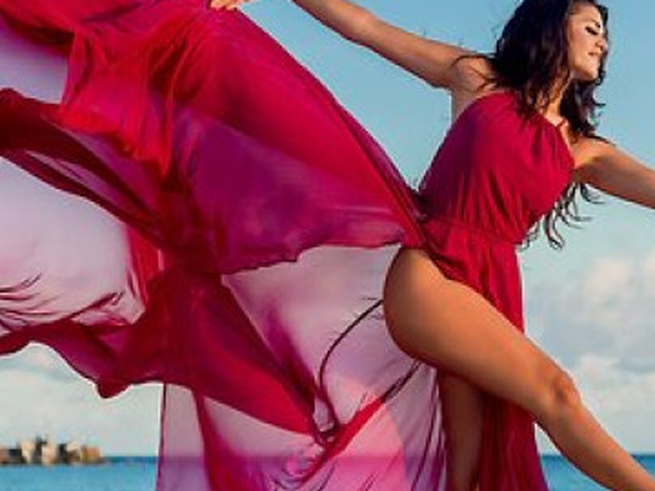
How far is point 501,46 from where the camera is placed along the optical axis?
5.71 metres

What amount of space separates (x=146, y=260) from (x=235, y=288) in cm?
30

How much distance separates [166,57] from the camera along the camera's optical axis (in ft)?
17.8

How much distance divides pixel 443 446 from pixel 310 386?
47cm

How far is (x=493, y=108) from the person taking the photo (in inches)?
220

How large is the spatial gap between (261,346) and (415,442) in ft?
1.88

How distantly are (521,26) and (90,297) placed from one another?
1564 millimetres

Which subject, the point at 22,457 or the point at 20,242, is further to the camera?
the point at 22,457

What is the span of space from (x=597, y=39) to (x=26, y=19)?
174 centimetres

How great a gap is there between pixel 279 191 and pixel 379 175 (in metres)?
0.32

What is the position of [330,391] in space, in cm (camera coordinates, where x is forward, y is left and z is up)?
(561, -1, -44)

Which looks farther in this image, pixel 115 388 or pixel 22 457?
pixel 22 457

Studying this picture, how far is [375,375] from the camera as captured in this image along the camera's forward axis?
18.6 ft

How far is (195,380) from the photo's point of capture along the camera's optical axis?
554cm

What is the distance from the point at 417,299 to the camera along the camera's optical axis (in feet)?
17.9

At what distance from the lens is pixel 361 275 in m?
5.67

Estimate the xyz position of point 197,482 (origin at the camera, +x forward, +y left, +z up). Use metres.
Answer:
(5.54, 0.38, -0.70)

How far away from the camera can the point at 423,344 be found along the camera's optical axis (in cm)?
549

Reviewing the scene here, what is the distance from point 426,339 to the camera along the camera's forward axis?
5.47 m

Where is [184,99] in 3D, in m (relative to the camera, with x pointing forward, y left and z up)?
(5.44, 0.42, 0.43)
